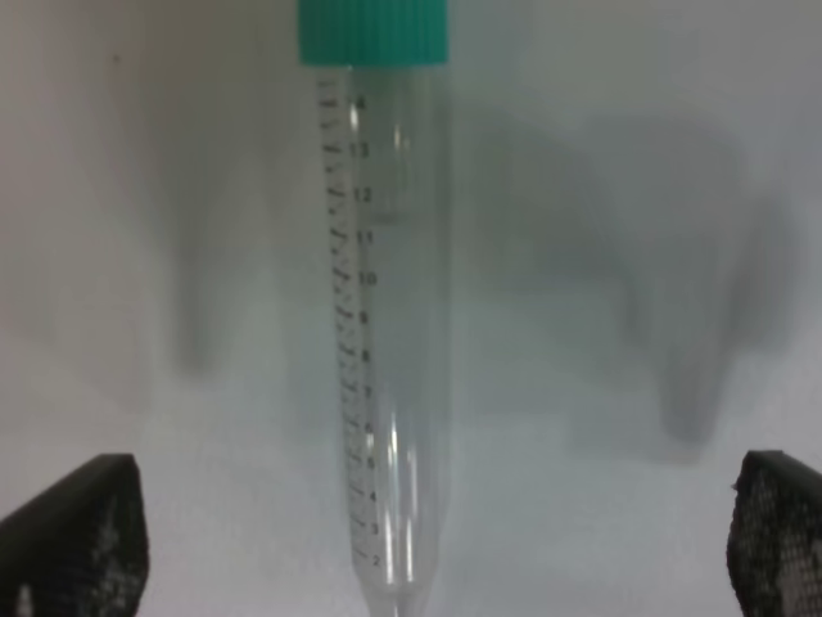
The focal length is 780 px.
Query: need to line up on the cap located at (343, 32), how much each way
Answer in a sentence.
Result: Slide 0 in left and 3 in up.
